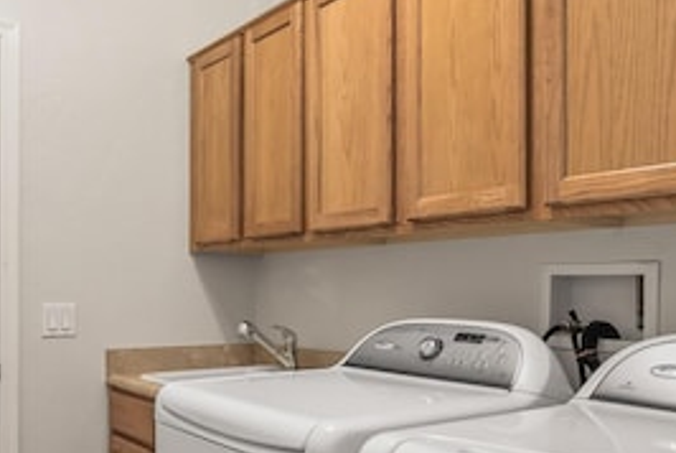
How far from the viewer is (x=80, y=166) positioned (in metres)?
2.59

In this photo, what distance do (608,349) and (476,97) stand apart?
0.66 metres

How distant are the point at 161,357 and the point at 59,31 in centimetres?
119

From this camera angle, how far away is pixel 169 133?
2.79 metres

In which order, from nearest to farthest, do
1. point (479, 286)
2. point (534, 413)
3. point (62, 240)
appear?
point (534, 413) → point (479, 286) → point (62, 240)

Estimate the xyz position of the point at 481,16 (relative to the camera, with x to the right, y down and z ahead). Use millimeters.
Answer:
(316, -455, 1641)

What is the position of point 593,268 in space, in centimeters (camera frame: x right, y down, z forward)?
(61, 10, 175)

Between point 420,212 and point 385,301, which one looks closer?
point 420,212

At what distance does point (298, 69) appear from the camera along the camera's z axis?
222 cm

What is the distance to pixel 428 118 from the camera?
5.80 ft

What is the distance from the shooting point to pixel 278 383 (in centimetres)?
168

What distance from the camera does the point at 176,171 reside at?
9.19 ft

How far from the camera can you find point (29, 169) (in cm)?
248

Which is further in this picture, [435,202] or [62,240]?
[62,240]

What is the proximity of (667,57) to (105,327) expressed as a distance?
2015 mm

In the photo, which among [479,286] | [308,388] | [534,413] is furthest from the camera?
[479,286]

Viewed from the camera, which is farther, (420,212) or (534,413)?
(420,212)

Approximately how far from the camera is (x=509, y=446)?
985mm

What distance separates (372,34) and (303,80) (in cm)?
33

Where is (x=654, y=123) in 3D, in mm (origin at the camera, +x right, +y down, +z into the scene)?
(561, -179, 1310)

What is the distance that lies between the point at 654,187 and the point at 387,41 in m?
0.83

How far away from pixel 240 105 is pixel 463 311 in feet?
3.48

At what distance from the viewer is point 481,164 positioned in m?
1.62
